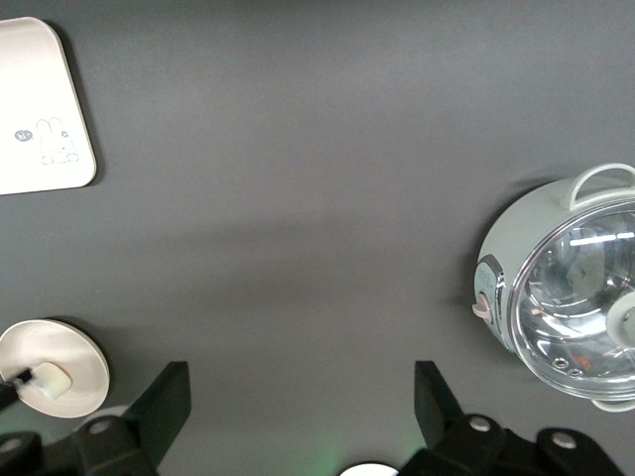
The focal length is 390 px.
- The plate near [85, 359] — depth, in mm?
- About 657 mm
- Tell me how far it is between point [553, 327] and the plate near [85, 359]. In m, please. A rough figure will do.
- About 0.73 m
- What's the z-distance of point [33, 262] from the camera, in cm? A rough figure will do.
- About 62 cm
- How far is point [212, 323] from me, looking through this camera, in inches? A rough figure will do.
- About 24 in
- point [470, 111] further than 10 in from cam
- Yes
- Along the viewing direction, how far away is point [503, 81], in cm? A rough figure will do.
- About 47 cm
